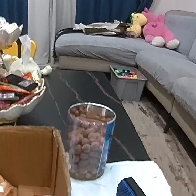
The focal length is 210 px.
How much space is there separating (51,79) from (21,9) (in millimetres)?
1805

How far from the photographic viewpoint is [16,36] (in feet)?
1.892

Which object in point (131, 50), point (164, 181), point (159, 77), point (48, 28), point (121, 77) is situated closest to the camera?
point (164, 181)

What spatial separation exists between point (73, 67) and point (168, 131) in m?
1.019

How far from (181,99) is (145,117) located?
0.449 m

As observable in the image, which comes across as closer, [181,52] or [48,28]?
[181,52]

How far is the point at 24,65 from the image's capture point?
0.805 m

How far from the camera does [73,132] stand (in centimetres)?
40.6

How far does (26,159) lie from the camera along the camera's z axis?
1.131 ft

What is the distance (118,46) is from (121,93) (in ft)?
1.502

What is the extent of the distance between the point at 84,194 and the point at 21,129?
0.624ft

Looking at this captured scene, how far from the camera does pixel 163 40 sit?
2158 millimetres

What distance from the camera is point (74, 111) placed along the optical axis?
0.450m

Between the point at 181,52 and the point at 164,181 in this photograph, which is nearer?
the point at 164,181

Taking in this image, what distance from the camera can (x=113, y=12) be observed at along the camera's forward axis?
2598mm

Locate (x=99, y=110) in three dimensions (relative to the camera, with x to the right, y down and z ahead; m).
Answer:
(0.004, 0.028, 0.468)

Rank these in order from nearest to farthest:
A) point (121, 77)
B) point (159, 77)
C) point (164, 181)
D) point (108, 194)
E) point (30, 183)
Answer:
point (30, 183)
point (108, 194)
point (164, 181)
point (159, 77)
point (121, 77)

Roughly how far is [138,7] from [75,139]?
2606mm

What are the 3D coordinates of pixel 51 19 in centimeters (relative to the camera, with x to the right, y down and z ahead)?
(-52.5, -96.7, 243.2)

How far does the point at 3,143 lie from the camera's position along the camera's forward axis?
1.045ft

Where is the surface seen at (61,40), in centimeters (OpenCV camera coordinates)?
(-32.0, -54.7, 193.3)

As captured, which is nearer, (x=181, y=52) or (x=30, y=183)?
(x=30, y=183)

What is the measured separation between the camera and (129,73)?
1.870 meters
